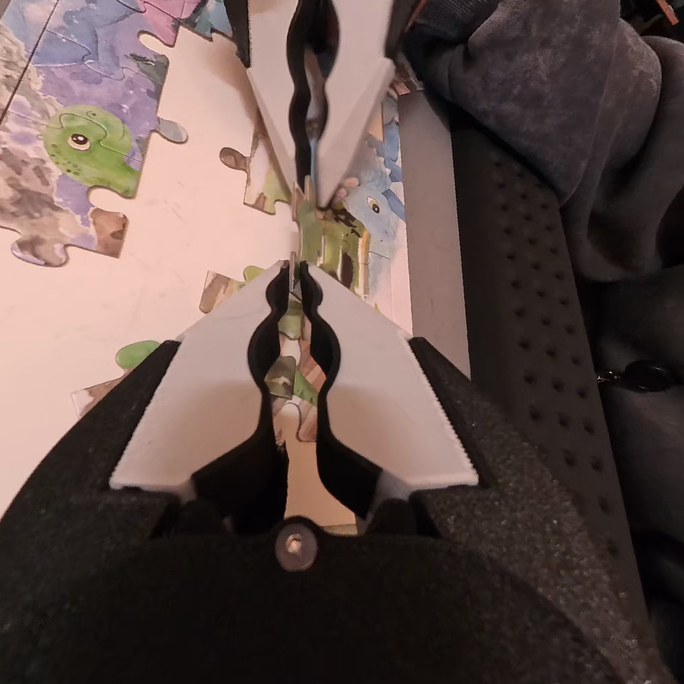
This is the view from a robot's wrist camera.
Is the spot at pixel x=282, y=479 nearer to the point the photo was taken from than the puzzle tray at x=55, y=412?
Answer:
No
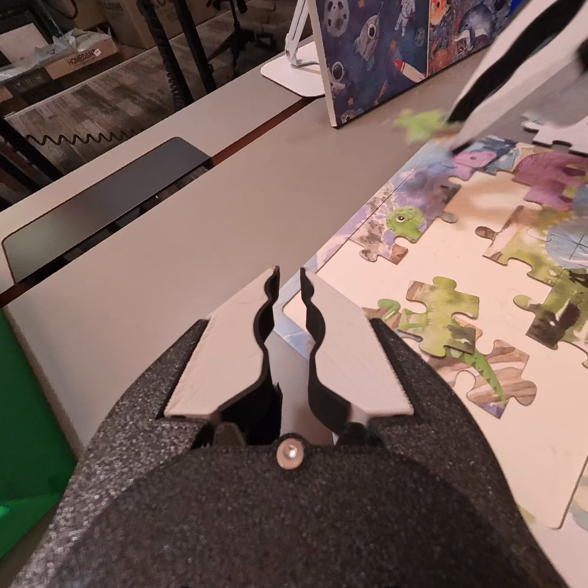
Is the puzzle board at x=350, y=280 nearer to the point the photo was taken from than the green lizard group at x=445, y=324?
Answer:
No
